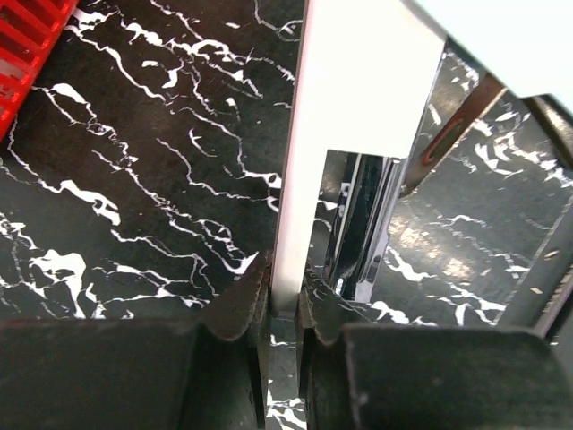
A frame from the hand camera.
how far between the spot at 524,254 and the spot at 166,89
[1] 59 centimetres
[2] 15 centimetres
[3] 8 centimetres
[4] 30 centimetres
4
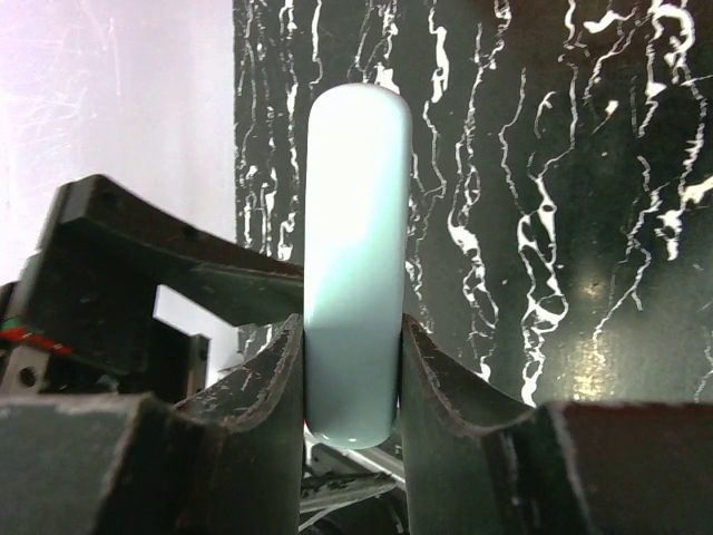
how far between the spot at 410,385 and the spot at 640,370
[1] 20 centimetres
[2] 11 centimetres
1
